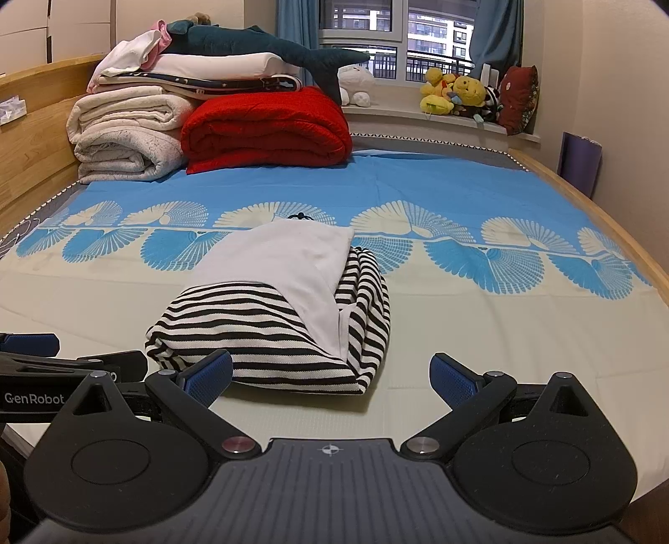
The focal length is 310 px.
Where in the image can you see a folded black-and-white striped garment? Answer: <268, 329>
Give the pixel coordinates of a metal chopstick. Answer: Metal chopstick not visible.
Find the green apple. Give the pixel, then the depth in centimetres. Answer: Not in frame.
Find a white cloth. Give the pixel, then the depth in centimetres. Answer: <292, 259>, 40.1 centimeters
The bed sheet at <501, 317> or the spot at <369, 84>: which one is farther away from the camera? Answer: The spot at <369, 84>.
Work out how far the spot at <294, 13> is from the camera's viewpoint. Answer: 140.7 centimeters.
